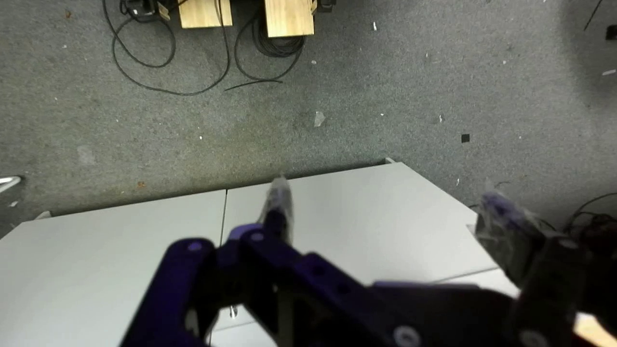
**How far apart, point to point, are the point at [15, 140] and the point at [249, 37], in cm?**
about 76 cm

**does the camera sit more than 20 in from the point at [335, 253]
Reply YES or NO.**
YES

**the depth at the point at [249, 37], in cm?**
about 107 cm

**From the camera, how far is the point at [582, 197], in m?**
about 1.46 m

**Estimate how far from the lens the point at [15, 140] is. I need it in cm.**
about 106 cm

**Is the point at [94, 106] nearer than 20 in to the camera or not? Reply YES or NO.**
NO

